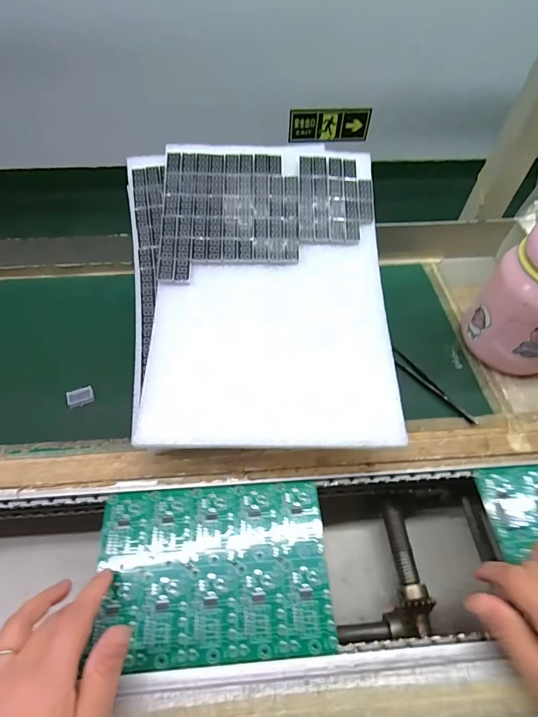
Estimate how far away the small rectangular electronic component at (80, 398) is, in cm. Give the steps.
Endpoints: (66, 401), (94, 393)
Real span ≈ 2.9 cm
Span in the image = √((94 − 66)² + (401 − 393)²) = 29 px
Focal length ≈ 390 px
Depth = focal length × real span / span in the image = 390 × 2.9 / 29 = 39.0 cm
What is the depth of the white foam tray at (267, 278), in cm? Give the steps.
Endpoints: (267, 147), (267, 447)
Real span ≈ 28.5 cm
Span in the image = 447 − 147 = 300 px
Depth = focal length × real span / span in the image = 390 × 28.5 / 300 = 37.0 cm
